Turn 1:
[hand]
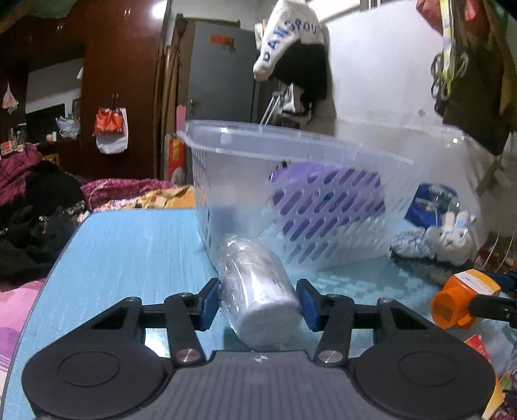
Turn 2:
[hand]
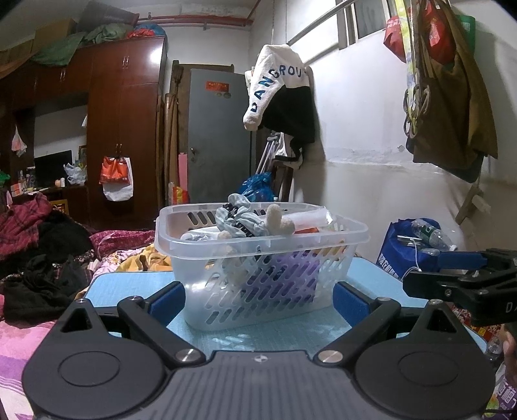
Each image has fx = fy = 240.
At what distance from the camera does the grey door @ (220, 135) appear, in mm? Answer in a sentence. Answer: Seen from the camera, the grey door @ (220, 135) lies at a depth of 2541 mm.
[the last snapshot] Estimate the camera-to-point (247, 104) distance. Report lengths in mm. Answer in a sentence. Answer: Point (247, 104) has a depth from the camera of 2525 mm.
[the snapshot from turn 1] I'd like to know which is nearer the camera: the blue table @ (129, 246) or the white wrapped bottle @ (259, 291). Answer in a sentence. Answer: Comparing the blue table @ (129, 246) with the white wrapped bottle @ (259, 291), the nearer to the camera is the white wrapped bottle.
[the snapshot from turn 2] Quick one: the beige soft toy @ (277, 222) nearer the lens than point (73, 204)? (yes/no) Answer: Yes.
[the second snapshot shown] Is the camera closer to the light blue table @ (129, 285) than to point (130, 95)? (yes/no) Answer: Yes.
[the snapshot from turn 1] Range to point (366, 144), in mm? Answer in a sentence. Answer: Point (366, 144) appears at a camera distance of 1015 mm.
